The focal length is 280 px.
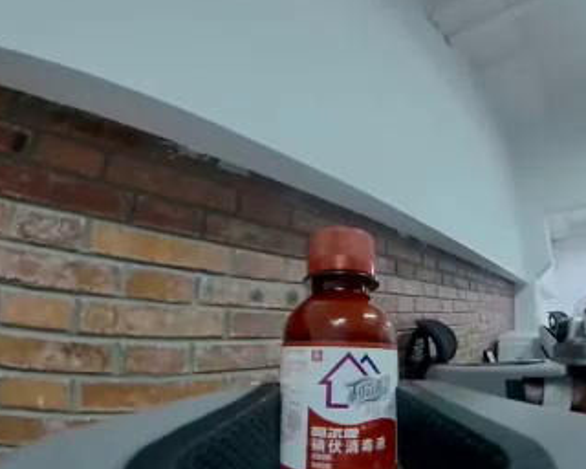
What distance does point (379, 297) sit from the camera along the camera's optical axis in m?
0.763

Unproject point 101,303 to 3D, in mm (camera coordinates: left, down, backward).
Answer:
(291, 98, -377)

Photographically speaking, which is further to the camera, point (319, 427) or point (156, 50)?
point (156, 50)

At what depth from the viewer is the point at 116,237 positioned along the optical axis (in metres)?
0.408

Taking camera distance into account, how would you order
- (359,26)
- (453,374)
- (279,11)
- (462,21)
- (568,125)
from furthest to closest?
(568,125), (462,21), (359,26), (279,11), (453,374)

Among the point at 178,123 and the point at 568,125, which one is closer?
the point at 178,123

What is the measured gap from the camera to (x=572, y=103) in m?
1.693

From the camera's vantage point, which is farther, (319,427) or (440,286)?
(440,286)

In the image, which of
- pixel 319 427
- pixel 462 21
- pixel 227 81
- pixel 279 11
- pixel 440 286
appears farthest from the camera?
pixel 462 21

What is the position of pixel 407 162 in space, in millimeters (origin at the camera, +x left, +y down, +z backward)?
(-310, -204, -706)

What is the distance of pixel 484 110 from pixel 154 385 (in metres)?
2.307

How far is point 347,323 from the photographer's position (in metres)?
0.099

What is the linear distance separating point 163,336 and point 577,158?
3206mm

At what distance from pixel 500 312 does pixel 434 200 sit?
1.491 meters

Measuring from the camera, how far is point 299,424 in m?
0.092

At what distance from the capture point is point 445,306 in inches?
40.48

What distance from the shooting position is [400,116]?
28.54 inches

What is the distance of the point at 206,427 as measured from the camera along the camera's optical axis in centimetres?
7.0

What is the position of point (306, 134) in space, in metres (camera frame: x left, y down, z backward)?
(-0.022, -0.180, -0.484)

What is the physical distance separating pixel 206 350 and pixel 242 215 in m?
0.262

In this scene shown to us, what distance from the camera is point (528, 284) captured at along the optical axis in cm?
188.1

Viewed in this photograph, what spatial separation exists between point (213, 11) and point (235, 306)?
0.516 meters

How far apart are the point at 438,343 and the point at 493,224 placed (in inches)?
38.97
